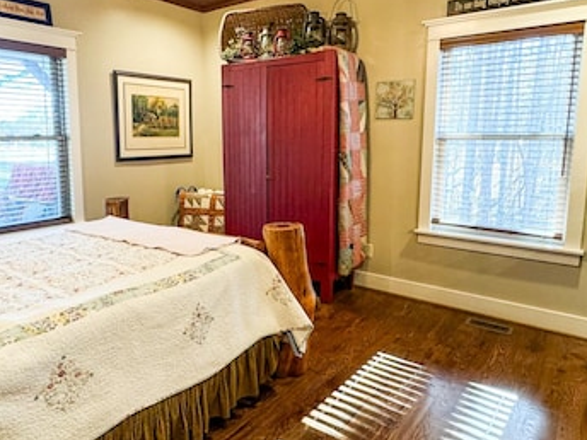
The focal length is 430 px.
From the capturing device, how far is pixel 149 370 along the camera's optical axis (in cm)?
157

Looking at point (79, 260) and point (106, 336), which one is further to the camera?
point (79, 260)

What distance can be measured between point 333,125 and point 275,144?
521 mm

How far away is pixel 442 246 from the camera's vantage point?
3508 mm

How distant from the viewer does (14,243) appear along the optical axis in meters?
2.34

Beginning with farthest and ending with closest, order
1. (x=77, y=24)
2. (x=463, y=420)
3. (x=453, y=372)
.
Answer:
(x=77, y=24) > (x=453, y=372) > (x=463, y=420)

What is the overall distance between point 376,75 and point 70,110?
249 centimetres

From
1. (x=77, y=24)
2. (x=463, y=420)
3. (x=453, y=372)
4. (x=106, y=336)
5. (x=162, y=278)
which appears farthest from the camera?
(x=77, y=24)

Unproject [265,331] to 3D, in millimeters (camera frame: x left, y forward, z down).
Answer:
(157, 2111, 532)

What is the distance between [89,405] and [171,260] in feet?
2.48

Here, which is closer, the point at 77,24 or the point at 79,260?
the point at 79,260

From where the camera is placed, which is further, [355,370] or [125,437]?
[355,370]

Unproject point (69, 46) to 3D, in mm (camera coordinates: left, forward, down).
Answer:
(1786, 3115, -1371)

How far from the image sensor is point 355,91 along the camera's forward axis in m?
3.45

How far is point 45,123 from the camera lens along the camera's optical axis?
10.2 ft

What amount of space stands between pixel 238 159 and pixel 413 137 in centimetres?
144

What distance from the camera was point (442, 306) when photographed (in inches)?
140

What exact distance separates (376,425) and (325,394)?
1.00 ft

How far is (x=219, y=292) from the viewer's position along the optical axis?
1.89 metres

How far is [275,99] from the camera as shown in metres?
3.40

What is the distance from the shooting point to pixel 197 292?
179 cm

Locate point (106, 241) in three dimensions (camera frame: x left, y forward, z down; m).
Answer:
(1.08, 2.35, 0.12)

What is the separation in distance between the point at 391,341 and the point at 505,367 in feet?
2.07
